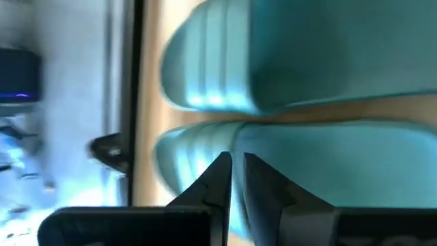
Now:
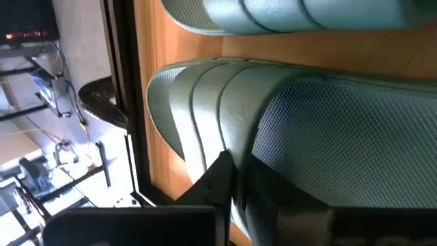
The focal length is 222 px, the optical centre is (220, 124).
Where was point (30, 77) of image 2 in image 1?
[1, 136]
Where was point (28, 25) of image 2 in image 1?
[11, 87]
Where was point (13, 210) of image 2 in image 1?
out of view
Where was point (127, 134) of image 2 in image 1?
[125, 178]
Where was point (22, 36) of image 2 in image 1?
[2, 97]
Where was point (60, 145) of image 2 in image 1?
[15, 211]
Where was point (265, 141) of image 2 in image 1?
hidden
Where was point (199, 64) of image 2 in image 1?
[186, 126]
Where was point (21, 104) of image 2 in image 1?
out of view
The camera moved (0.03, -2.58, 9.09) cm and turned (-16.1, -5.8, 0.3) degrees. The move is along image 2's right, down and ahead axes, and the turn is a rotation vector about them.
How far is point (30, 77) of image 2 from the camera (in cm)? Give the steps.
Match in image 1: (1, 136)
Lens distortion: small
With the camera's turn undone = (1, 136) rotated by (16.1, 5.8, -0.3) degrees = (37, 75)
Disparity in x = 37 - 30 = 7 px, too small to triangulate
Depth by eye ≈ 285.8 cm
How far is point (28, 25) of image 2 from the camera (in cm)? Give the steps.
Match in image 1: (11, 87)
Lens distortion: small
With the camera's turn undone = (11, 87) rotated by (16.1, 5.8, -0.3) degrees = (34, 25)
Disparity in x = 34 - 28 = 6 px, too small to triangulate
Depth by eye ≈ 219.4 cm
